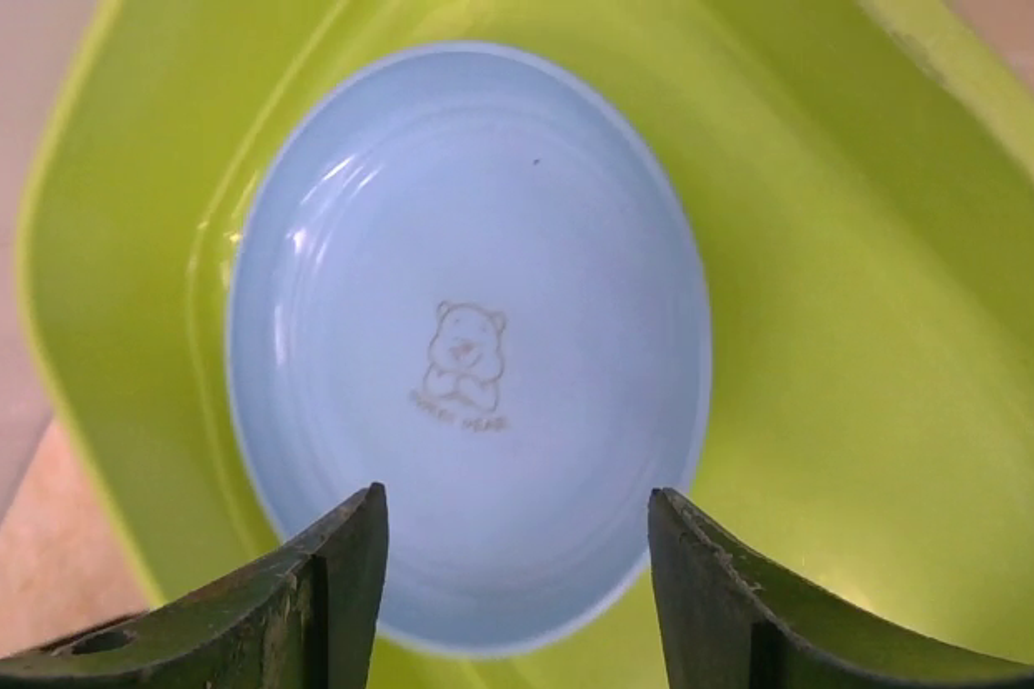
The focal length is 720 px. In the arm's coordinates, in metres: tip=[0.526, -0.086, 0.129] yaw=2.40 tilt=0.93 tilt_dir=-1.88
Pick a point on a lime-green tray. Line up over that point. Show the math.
Lime-green tray: pixel (963, 416)
Going straight down, the gripper lands at: (658, 456)
Gap right in the image: about 0.083 m
Gap up in the image: about 0.015 m
Image right, in the arm's axes = (cos(yaw), sin(yaw)) = (cos(2.40), sin(2.40)) = (-0.737, 0.675)
Image up, in the arm's axes = (-sin(yaw), cos(yaw)) = (-0.675, -0.737)
Move = gap right * image right + gap up * image up = 0.083 * (-0.737, 0.675) + 0.015 * (-0.675, -0.737) = (-0.071, 0.045) m
New position = tip + move = (0.526, -0.086) + (-0.071, 0.045) = (0.455, -0.041) m
Distance to move = sqrt((-0.071)^2 + 0.045^2) = 0.084 m
Lined up already (within 0.02 m)? 0.084 >= 0.02, so no
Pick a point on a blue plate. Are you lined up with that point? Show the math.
Blue plate: pixel (468, 342)
Going straight down, the gripper lands at: (658, 456)
Gap right in the image: about -0.074 m
Gap up in the image: about 0.037 m
Image right, in the arm's axes = (cos(yaw), sin(yaw)) = (cos(2.40), sin(2.40)) = (-0.737, 0.675)
Image up, in the arm's axes = (-sin(yaw), cos(yaw)) = (-0.675, -0.737)
Move = gap right * image right + gap up * image up = -0.074 * (-0.737, 0.675) + 0.037 * (-0.675, -0.737) = (0.030, -0.077) m
New position = tip + move = (0.526, -0.086) + (0.030, -0.077) = (0.556, -0.163) m
Distance to move = sqrt(0.030^2 + (-0.077)^2) = 0.083 m
Lined up (within 0.02 m)? 0.083 >= 0.02, so no
